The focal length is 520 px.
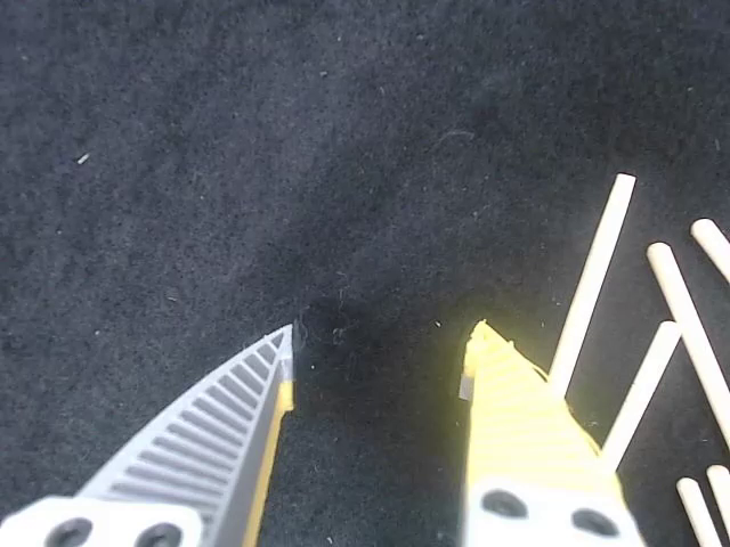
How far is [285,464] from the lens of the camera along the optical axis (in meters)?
0.146

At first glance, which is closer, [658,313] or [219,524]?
[219,524]

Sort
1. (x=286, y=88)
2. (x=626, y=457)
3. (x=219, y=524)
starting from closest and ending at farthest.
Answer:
(x=219, y=524) → (x=286, y=88) → (x=626, y=457)

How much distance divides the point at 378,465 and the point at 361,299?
0.049 meters

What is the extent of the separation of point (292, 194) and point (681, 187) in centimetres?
10.6

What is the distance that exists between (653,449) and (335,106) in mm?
134

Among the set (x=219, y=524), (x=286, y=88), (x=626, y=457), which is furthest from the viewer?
(x=626, y=457)

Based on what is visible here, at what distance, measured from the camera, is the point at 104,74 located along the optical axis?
12.9 cm

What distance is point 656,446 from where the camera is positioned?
0.153 meters

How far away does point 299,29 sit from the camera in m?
0.131

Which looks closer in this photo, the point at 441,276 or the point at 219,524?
the point at 219,524

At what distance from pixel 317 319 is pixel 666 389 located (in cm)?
10.3

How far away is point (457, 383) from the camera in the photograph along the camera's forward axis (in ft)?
0.478

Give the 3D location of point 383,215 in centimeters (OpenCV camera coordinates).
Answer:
(0.8, -1.3, 13.8)

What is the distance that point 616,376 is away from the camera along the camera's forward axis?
0.150m

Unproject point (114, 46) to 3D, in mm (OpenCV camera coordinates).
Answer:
(-58, -54, 128)

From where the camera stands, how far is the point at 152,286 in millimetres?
137

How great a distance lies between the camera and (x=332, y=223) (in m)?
0.137

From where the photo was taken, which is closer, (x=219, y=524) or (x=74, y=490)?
(x=219, y=524)

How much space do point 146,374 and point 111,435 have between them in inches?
0.79

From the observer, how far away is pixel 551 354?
14.7 cm

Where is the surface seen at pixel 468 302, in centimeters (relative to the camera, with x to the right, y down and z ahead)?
(3.2, 1.0, 14.3)

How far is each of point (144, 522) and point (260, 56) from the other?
0.353 feet
